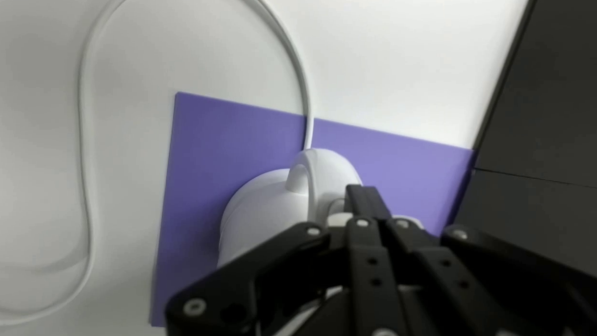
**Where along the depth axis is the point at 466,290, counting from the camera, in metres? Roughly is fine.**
0.09 metres

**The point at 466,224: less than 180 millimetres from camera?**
No

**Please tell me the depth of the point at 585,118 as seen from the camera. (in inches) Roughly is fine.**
14 inches

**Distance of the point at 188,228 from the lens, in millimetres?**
349 millimetres

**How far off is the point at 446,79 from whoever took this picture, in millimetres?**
328 millimetres

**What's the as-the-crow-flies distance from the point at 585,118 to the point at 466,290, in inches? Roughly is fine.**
15 inches

